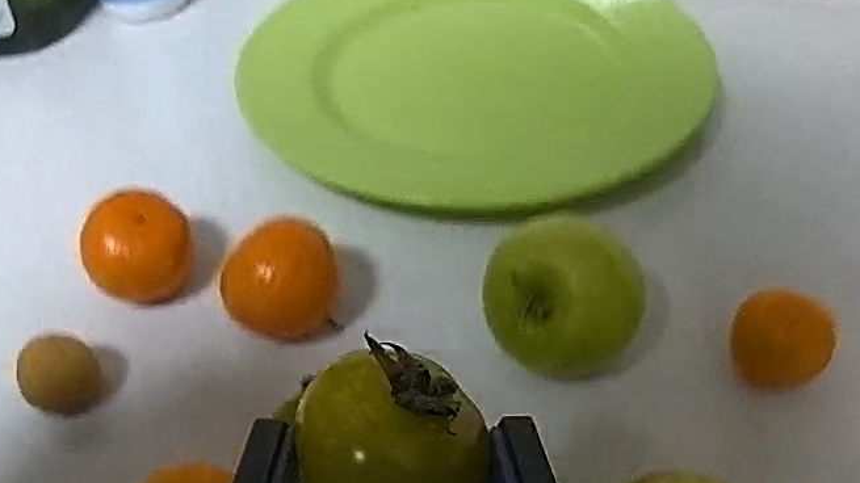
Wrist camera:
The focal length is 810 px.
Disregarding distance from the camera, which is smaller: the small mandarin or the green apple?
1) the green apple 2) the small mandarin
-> 2
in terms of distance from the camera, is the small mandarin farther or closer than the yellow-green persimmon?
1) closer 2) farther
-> 2
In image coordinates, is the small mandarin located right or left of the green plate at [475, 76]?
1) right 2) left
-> 1
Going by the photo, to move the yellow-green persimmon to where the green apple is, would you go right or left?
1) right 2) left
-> 1
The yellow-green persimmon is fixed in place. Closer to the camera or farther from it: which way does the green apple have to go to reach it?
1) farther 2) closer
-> 2
